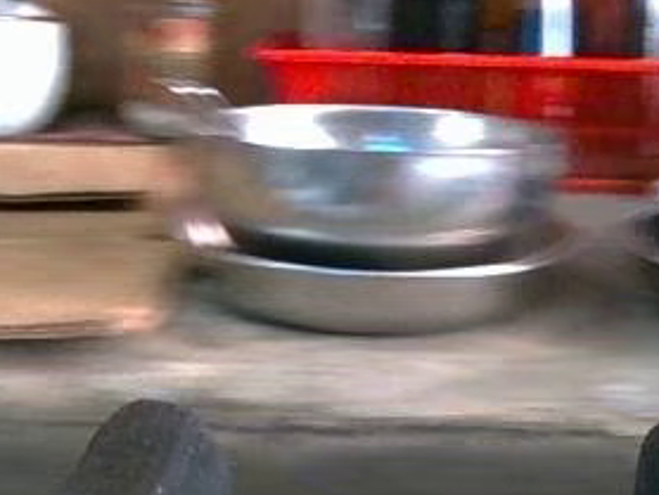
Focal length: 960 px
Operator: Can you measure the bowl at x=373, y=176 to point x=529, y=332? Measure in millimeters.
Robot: 82 mm
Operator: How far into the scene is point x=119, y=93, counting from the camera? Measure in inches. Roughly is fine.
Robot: 31 in
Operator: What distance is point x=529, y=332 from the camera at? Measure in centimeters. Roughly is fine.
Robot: 35 cm
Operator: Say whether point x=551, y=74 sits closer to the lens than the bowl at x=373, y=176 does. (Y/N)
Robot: N
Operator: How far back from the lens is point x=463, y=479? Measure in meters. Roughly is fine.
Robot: 0.28 m
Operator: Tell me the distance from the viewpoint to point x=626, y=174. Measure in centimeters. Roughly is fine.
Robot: 61 cm
